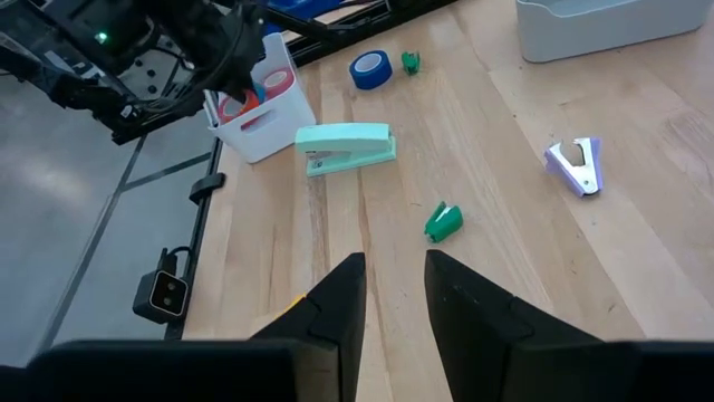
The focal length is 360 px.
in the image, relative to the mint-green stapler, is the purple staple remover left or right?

right

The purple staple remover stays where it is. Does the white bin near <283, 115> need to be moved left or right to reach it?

right

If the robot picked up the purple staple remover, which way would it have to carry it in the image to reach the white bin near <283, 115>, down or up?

up

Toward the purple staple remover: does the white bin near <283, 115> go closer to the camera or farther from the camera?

closer

